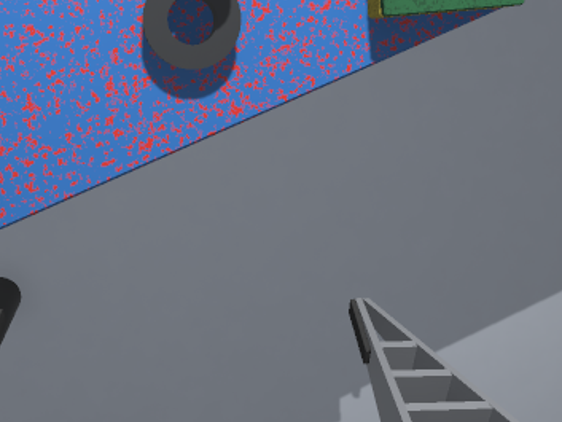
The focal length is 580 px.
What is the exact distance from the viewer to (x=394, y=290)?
143.9cm

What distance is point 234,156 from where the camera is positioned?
1.257 m

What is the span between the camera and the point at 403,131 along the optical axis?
1339mm

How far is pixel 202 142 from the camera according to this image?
1.231 meters

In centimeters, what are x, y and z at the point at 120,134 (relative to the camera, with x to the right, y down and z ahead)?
(-10.9, -5.2, 37.9)

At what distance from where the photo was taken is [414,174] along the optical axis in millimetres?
1373

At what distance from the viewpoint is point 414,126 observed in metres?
1.342

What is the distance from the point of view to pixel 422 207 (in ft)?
4.595

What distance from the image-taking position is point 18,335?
1242 millimetres

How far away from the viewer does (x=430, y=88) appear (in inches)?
52.27
